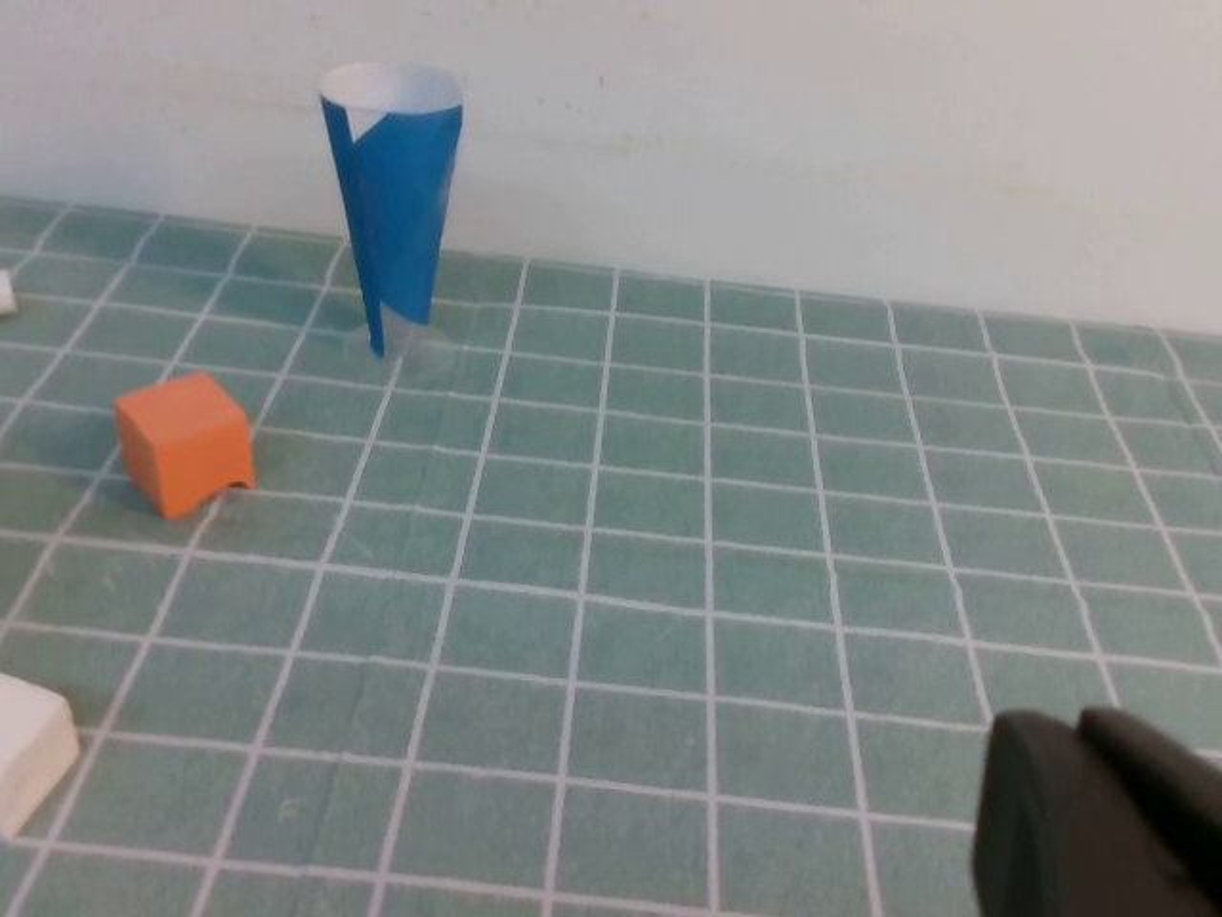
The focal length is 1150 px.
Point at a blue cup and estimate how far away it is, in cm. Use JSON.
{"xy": [392, 115], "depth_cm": 44.0}
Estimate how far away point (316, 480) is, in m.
0.484
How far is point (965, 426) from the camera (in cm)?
56.5
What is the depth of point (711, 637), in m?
0.446
